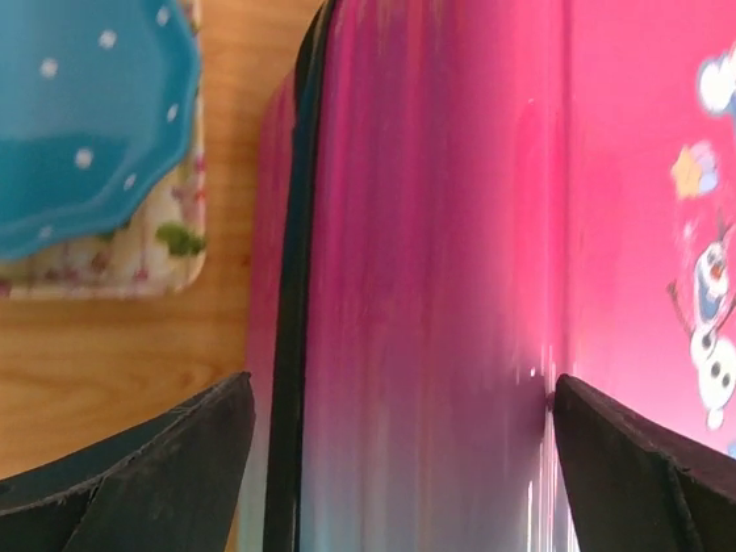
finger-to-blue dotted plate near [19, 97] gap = 26.0 cm.
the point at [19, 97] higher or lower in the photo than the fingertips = Higher.
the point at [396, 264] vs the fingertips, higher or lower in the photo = Higher.
